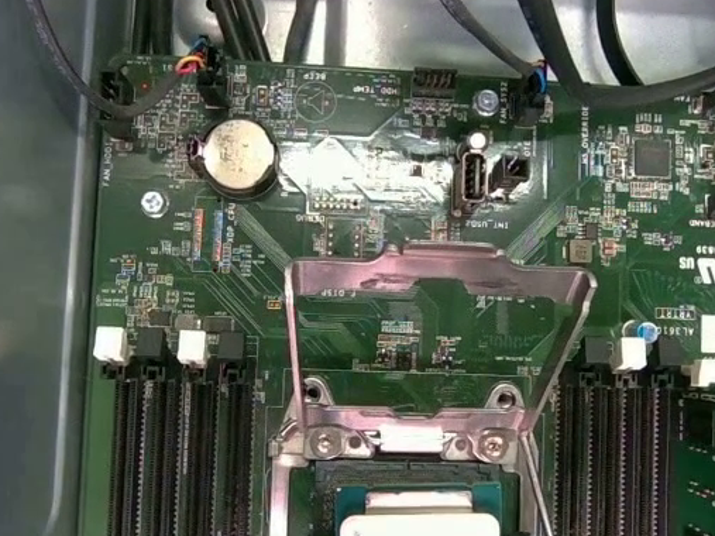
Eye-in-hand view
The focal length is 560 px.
How wide does the hand have to open to take the chip at (650, 151), in centimetres? A rough figure will do.
About 1cm

